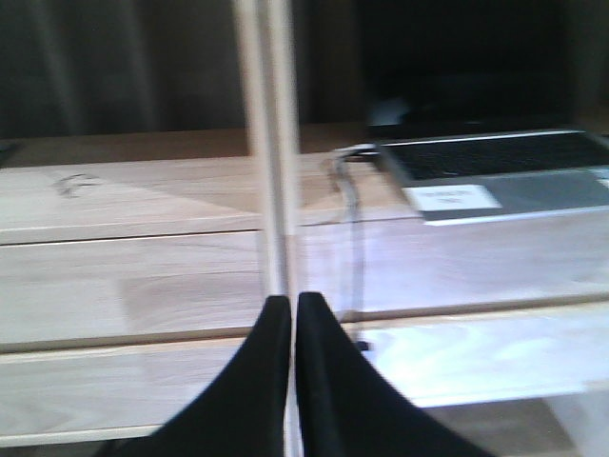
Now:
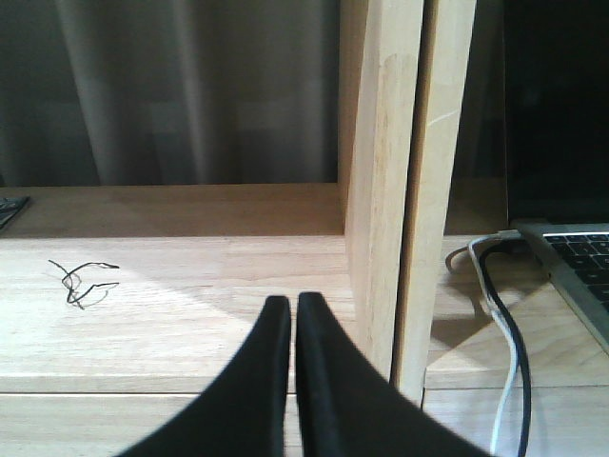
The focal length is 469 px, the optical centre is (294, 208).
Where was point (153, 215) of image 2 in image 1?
[116, 150]
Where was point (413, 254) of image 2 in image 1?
[278, 132]
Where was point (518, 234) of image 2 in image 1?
[370, 147]
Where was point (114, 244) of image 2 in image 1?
[89, 166]
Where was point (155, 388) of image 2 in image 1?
[129, 233]
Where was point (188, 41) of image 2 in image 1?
[136, 21]
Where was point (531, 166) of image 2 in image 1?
[380, 103]
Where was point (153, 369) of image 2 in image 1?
[127, 221]
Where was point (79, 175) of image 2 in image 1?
[51, 132]
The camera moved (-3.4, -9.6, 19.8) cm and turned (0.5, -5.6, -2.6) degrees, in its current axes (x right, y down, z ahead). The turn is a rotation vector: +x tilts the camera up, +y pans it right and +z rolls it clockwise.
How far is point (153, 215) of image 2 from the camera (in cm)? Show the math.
Same point in image 1: (116, 150)
Lens distortion: small
Without the rotation = (116, 150) rotated by (-0.5, 5.6, 2.6) degrees = (169, 149)
Shift in y = 149 − 215 = -66 px
Pixels from centre = 149 − 208 = -59 px
Depth = (focal length × move down − pixels from centre × move ahead) / shift = (469 × (-9.6) − (-59) × 19.8) / (-66) = (-4502.4 − (-1168.2)) / (-66) = -3334.2 / (-66) = 50.5 cm
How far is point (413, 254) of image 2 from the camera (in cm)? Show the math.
Same point in image 1: (278, 132)
Lens distortion: small
Without the rotation = (278, 132) rotated by (-0.5, 5.6, 2.6) degrees = (327, 136)
Shift in y = 136 − 254 = -118 px
Pixels from centre = 136 − 208 = -72 px
Depth = (focal length × move down − pixels from centre × move ahead) / shift = (469 × (-9.6) − (-72) × 19.8) / (-118) = (-4502.4 − (-1425.6)) / (-118) = -3076.8 / (-118) = 26.1 cm
